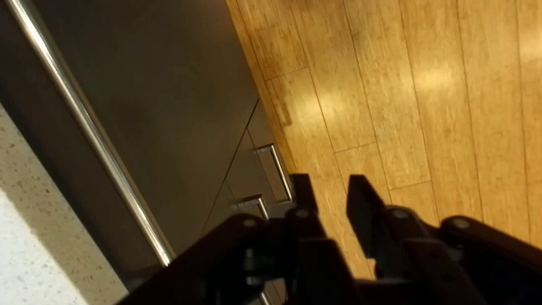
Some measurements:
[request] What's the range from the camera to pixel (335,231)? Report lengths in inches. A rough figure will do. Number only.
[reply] 51
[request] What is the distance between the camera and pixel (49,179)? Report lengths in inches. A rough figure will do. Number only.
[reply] 9
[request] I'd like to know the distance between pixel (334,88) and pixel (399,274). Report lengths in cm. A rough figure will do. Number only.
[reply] 101
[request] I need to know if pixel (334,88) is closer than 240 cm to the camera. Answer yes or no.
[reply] yes
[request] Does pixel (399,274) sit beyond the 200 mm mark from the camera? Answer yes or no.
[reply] no
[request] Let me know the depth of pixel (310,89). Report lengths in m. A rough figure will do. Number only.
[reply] 1.09
